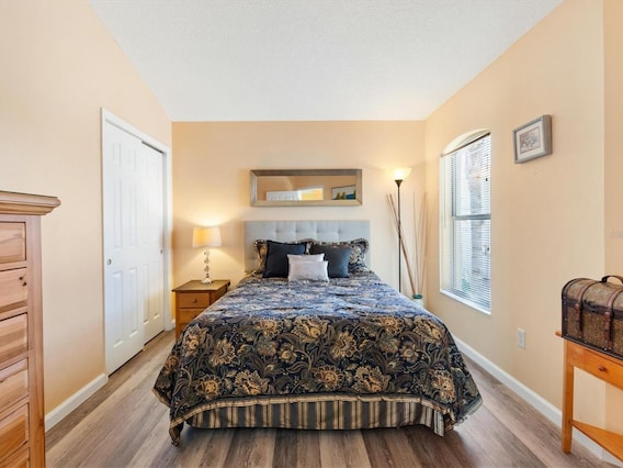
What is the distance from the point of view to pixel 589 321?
1.48 meters

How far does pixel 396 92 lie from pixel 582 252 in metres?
2.29

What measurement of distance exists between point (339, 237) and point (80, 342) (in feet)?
8.89

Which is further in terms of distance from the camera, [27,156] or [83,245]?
[83,245]

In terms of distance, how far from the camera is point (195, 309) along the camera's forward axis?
3.10m

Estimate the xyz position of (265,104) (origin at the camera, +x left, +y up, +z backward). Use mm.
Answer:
(533, 1490, -3466)

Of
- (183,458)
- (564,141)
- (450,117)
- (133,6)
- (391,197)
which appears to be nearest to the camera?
(183,458)

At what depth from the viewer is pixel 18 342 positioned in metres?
0.99

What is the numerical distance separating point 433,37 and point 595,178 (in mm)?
1625

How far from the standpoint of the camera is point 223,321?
1.77 metres

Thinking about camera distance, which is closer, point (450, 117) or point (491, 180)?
point (491, 180)

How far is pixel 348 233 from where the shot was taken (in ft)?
12.4

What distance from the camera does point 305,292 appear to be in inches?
96.2

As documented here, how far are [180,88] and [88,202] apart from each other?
1.66 meters

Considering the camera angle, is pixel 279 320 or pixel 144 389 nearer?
pixel 279 320

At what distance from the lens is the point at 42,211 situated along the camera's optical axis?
1.05 meters

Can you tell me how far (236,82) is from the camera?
3.12 m

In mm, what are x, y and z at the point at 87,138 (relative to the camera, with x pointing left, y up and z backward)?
(1713, 723, -2223)

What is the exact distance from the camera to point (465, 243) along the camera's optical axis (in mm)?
3161

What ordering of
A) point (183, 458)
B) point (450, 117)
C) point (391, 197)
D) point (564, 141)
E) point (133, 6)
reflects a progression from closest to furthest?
1. point (183, 458)
2. point (564, 141)
3. point (133, 6)
4. point (450, 117)
5. point (391, 197)

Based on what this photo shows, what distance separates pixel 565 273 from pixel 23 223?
8.95 feet

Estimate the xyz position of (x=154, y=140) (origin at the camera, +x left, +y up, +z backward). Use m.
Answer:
(1.74, 1.03, -3.25)

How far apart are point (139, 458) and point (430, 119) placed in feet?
13.5
